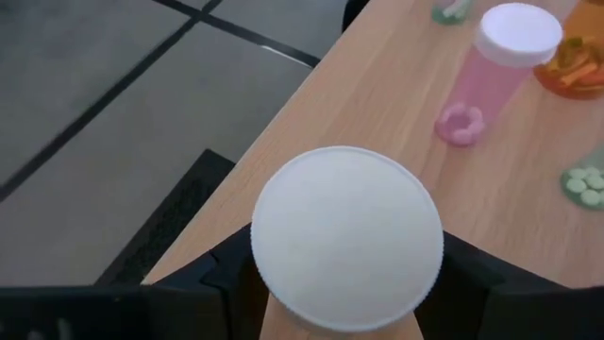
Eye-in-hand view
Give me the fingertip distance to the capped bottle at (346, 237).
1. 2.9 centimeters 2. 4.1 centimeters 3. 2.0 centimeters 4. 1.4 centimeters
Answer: 2. 4.1 centimeters
